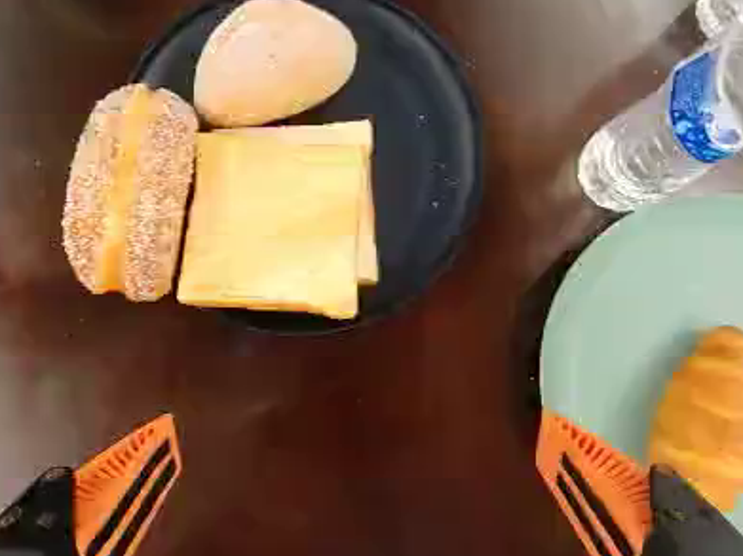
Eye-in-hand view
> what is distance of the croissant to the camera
Roughly 276 millimetres.
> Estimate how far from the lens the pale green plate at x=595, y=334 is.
311 millimetres or so.
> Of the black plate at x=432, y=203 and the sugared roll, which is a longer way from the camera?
I think the black plate.
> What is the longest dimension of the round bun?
Maybe 107 millimetres.
